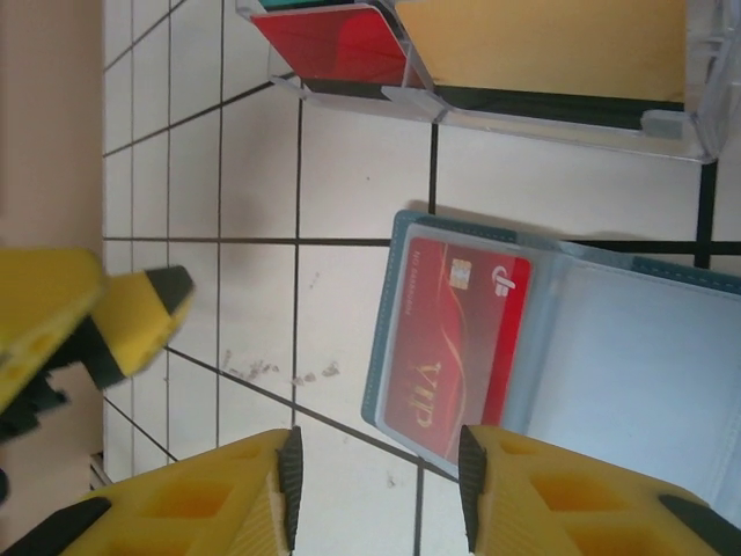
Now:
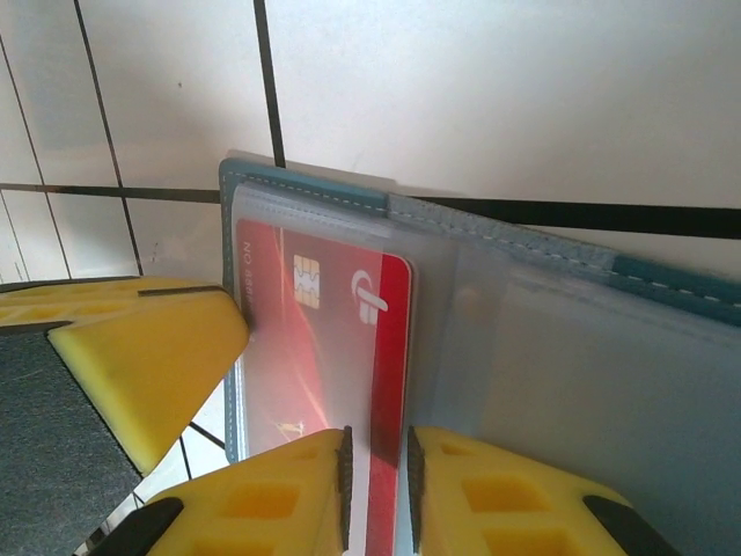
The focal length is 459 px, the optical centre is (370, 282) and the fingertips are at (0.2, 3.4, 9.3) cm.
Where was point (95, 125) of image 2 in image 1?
[290, 205]
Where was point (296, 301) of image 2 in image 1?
[450, 286]
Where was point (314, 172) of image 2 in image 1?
[466, 218]
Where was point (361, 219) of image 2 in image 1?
[500, 241]
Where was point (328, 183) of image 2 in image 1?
[475, 224]
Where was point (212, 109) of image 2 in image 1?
[390, 191]
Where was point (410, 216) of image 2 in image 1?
[528, 241]
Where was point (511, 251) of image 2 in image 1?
[582, 258]
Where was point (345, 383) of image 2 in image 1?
[479, 334]
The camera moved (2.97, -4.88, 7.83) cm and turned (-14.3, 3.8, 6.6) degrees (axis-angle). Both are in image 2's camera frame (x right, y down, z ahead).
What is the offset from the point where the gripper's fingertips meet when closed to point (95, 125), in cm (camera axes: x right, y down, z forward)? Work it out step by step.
Same point in image 1: (290, 205)
Lens distortion: small
Without the rotation = (290, 205) rotated by (14.3, -3.8, -6.6) degrees = (235, 90)
Parallax in x = 235 - 95 = 140 px
Pixels from centre = 235 - 370 = -135 px
Depth = (focal length * move right - pixels from centre * move ahead) / parallax = (459 * 2.97 - (-135) * 7.83) / 140 = (1363.23 - (-1057.05)) / 140 = 2420.28 / 140 = 17.3 cm
Right of the camera ~ -10.5 cm
Down from the camera ~ -6.0 cm
From the fingertips = (right, down, depth) - fingertips = (-10.5, -6.0, 17.3) - (0.2, 3.4, 9.3) = (-10.7, -9.4, 8.0) cm
Between the fingers? no
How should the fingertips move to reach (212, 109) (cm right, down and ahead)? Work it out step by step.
Same point in image 1: (390, 191)
Lens distortion: small
Without the rotation = (390, 191) rotated by (14.3, -3.8, -6.6) degrees = (341, 63)
Parallax in x = 341 - 212 = 129 px
Pixels from centre = 341 - 370 = -29 px
Depth = (focal length * move right - pixels from centre * move ahead) / parallax = (459 * 2.97 - (-29) * 7.83) / 129 = (1363.23 - (-227.07)) / 129 = 1590.3 / 129 = 12.3 cm
Right of the camera = (x - centre x) * depth / focal length = (212 - 370) * 12.3 / 459 = -4.2 cm
Down from the camera = (y - centre y) * depth / focal length = (109 - 282) * 12.3 / 459 = -4.6 cm
From the fingertips = (right, down, depth) - fingertips = (-4.2, -4.6, 12.3) - (0.2, 3.4, 9.3) = (-4.4, -8.0, 3.0) cm
Between the fingers? no
